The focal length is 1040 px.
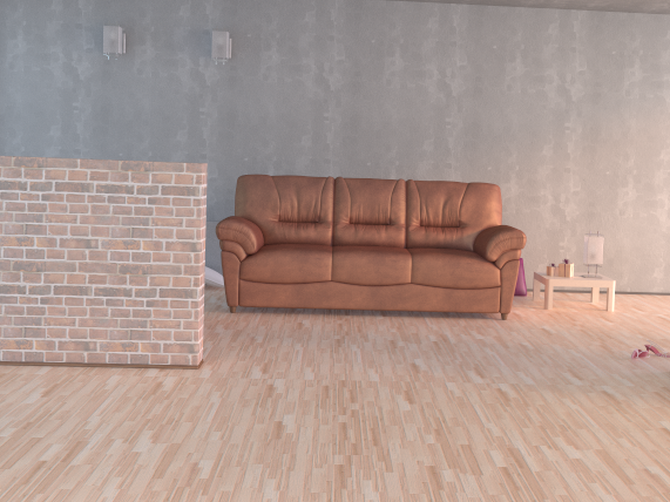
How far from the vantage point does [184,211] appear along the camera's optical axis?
5.36m

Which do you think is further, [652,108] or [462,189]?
[652,108]

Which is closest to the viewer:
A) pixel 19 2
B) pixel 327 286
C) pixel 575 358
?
pixel 575 358

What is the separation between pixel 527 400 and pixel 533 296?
12.0ft

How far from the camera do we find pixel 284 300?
733cm

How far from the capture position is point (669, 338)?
6.76 m

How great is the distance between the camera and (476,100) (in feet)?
29.3

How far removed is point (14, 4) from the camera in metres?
8.87

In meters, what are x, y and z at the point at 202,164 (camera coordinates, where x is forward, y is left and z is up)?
(5.35, 0.67, 0.44)

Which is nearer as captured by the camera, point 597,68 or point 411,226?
point 411,226

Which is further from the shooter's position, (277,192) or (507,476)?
(277,192)

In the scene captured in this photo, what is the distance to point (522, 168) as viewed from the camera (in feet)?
29.5

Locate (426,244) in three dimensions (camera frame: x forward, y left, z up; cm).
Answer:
(789, -70, 5)

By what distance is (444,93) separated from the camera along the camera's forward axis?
8933 millimetres

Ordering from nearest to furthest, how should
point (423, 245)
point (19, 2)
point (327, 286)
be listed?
point (327, 286), point (423, 245), point (19, 2)

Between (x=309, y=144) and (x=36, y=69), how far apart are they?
2348mm

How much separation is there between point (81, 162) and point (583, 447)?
9.39 feet

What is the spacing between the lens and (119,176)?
5.35 meters

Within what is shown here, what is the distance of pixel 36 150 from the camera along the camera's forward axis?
8.98 m

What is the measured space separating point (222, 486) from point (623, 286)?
248 inches

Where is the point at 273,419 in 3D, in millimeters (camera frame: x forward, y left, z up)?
(4444, 255, -711)

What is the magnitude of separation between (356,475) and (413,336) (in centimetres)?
297

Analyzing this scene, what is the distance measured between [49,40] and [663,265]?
222 inches
